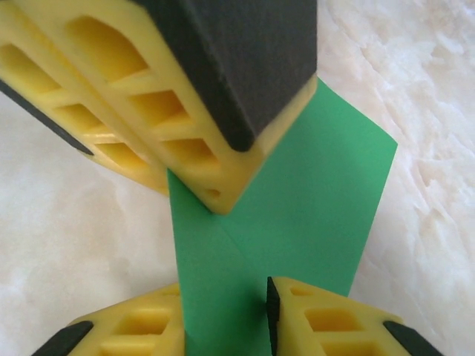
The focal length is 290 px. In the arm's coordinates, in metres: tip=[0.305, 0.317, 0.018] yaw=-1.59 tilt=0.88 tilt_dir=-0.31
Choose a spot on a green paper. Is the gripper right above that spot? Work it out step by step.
Green paper: pixel (299, 225)
Spot straight below the gripper: (239, 291)
Gap right in the picture ≈ 0.026 m
Gap up in the picture ≈ 0.023 m
Picture right, in the arm's axes = (cos(yaw), sin(yaw)) = (cos(-1.59), sin(-1.59)) = (-0.019, -1.000)
Picture up, in the arm's axes = (-sin(yaw), cos(yaw)) = (1.000, -0.019)
Move = gap right × picture right + gap up × picture up = 0.026 × (-0.019, -1.000) + 0.023 × (1.000, -0.019) = (0.023, -0.026) m
New position = tip + move = (0.305, 0.317) + (0.023, -0.026) = (0.328, 0.291) m
Distance to move = √(0.023² + (-0.026)²) = 0.035 m
Lined up (within 0.02 m)? 0.035 ≥ 0.02, so no
